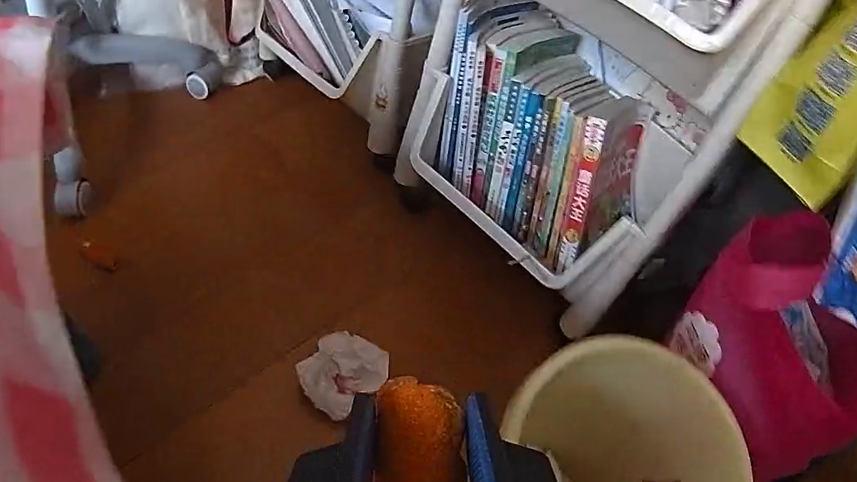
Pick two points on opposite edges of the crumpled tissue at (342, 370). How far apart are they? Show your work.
Real span ≈ 10.0 cm
Edges: (311, 405), (369, 342)
Span in the image = √((369 - 311)² + (405 - 342)²) = 86 px
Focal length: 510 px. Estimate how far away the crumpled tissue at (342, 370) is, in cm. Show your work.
Distance = focal length · real span / span in the image = 510 · 10.0 / 86 = 59.3 cm
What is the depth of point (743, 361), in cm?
35.8
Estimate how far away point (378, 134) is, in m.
0.701
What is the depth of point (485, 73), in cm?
53.8
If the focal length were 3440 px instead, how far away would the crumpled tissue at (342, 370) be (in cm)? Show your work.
Distance = focal length · real span / span in the image = 3440 · 10.0 / 86 = 400.0 cm
